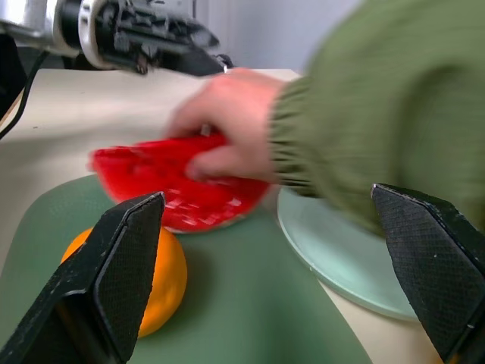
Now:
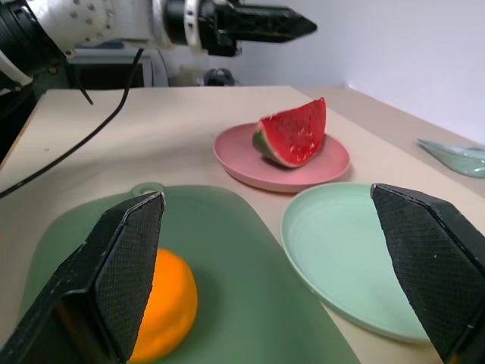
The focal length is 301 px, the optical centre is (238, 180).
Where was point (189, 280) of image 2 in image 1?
[178, 255]
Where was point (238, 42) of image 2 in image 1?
moved
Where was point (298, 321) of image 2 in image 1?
[294, 299]
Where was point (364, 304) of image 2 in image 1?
[363, 282]
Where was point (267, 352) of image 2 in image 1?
[261, 330]
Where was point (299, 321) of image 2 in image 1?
[295, 299]
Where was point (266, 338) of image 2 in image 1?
[260, 316]
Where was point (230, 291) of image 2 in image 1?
[224, 269]
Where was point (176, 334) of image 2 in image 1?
[163, 309]
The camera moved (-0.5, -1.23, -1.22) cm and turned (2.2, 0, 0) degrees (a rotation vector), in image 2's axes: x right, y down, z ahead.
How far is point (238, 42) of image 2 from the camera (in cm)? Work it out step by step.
In image 1: it moved, so can't triangulate
Depth ≈ 28.3 cm
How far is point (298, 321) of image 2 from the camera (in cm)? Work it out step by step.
In image 1: (294, 299)
Lens distortion: small
Without the rotation = (294, 299) rotated by (-2.2, 0, 0) degrees = (295, 313)
Parallax in y = 313 - 321 = -8 px, too small to triangulate
Depth ≈ 22.3 cm
